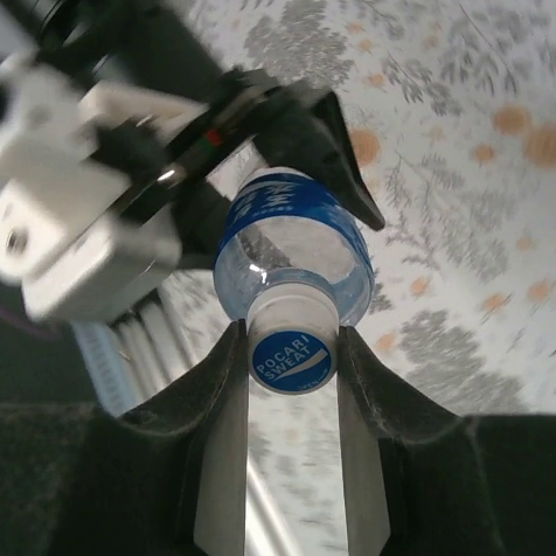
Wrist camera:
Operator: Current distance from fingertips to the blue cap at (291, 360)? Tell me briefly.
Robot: Something like 1.3 cm.
